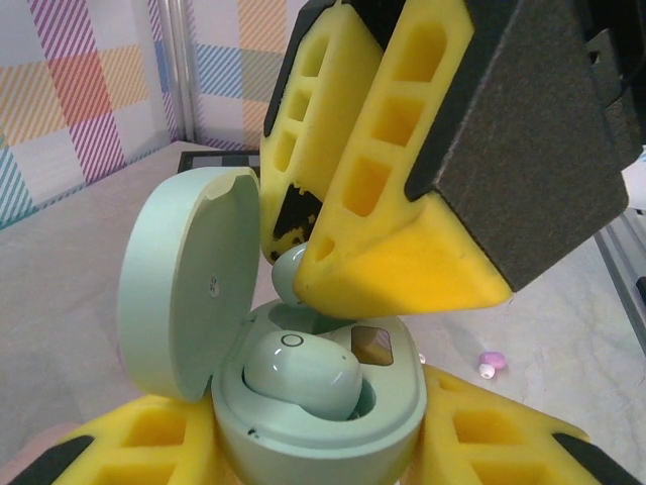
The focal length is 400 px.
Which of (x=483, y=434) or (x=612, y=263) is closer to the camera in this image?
(x=483, y=434)

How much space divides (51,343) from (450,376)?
37.1 centimetres

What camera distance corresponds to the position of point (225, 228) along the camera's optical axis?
7.5cm

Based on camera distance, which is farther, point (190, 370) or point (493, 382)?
point (493, 382)

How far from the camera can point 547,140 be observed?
2.40 inches

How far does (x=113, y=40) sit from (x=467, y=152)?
2.335 feet

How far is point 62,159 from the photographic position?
1.847 feet

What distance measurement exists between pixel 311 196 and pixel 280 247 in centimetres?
1.4

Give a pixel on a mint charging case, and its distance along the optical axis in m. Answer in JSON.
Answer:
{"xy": [333, 429], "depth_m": 0.058}

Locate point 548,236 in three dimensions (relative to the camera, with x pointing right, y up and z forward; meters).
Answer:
(0.042, 0.001, 0.071)

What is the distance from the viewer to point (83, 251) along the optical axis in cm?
45.0

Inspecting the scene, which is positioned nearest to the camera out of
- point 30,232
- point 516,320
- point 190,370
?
point 190,370

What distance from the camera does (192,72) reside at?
74.6 centimetres

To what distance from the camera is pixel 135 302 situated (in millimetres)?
52

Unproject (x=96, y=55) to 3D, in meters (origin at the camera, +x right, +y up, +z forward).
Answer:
(-0.328, 0.280, 0.582)

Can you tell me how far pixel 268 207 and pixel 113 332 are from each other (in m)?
0.319

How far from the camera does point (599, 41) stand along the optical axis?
0.210ft

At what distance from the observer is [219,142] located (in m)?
0.814
